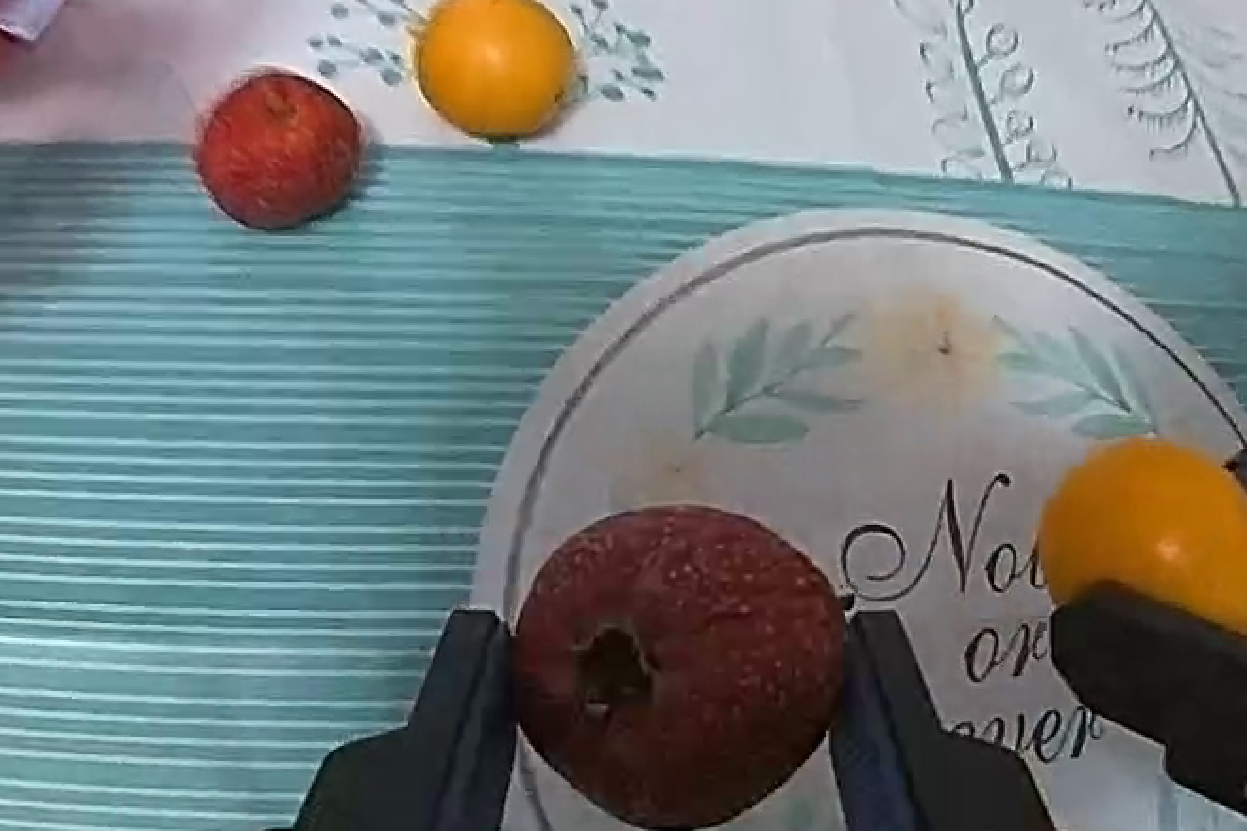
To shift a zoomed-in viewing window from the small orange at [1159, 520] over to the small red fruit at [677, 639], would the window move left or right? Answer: left
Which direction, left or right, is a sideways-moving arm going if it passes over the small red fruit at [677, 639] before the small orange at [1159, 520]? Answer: right
